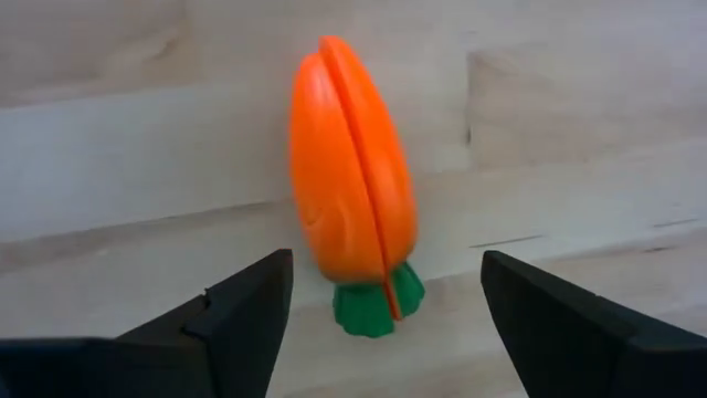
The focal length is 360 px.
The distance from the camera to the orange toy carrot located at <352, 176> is 9.8 centimetres.
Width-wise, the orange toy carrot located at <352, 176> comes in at 3.5 centimetres.
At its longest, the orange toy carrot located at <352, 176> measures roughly 9.0 centimetres.
